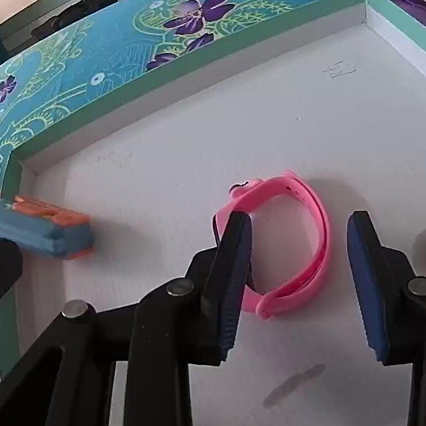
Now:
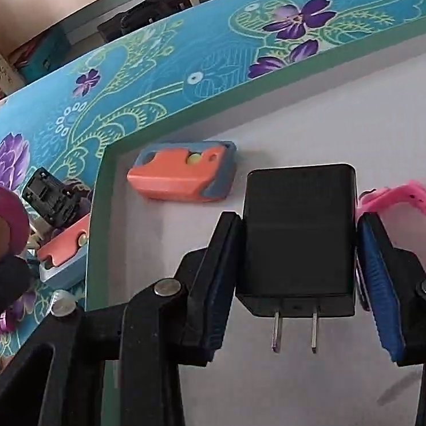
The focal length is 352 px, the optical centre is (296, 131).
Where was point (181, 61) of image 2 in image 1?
[87, 62]
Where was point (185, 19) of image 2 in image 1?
[96, 20]
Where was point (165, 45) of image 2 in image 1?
[75, 47]
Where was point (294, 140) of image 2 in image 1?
[179, 136]
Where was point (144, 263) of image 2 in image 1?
[46, 264]
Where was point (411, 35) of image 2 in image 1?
[302, 22]
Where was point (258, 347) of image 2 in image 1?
hidden
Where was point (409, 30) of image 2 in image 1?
[299, 16]
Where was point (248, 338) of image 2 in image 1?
hidden
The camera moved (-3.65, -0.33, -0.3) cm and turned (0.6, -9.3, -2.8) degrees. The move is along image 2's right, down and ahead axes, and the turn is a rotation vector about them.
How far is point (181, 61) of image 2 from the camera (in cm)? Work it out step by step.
Match in image 1: (87, 62)
Lens distortion: too large to triangulate
Estimated depth ≈ 31.7 cm
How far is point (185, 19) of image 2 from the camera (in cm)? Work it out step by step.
Match in image 1: (96, 20)
Lens distortion: too large to triangulate
Estimated depth ≈ 36.8 cm
